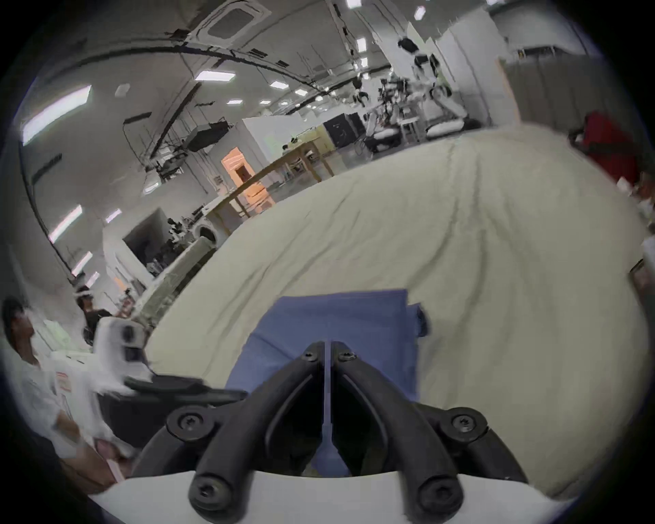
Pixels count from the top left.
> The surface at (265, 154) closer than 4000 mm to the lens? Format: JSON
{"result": false}
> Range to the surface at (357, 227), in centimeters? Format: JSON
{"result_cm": 42.2}
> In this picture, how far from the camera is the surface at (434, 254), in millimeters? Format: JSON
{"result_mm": 252}
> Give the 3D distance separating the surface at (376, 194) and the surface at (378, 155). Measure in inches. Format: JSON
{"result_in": 129.8}
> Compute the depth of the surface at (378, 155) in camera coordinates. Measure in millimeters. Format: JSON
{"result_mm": 3163}
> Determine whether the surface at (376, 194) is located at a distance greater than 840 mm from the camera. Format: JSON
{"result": false}
